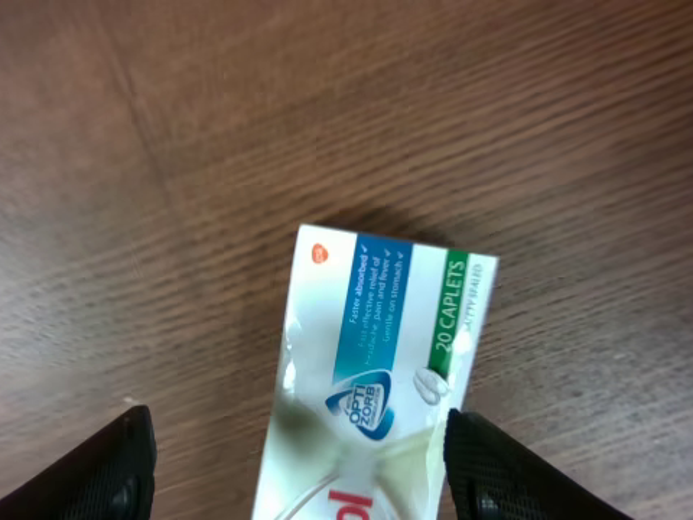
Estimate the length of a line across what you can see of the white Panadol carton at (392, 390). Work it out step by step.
Actual size ≈ 4.6 cm
Edges: (278, 371), (460, 402)
Apparent size = sqrt((460 - 278)^2 + (402 - 371)^2) = 185 px
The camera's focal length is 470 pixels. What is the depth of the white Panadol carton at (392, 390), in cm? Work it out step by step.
Distance from the camera = focal length * actual size / apparent size = 470 * 4.6 / 185 = 11.7 cm
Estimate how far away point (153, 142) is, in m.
0.14
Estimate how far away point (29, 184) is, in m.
0.14
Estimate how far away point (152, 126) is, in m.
0.14
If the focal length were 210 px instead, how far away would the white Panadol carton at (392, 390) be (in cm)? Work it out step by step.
Distance from the camera = focal length * actual size / apparent size = 210 * 4.6 / 185 = 5.2 cm
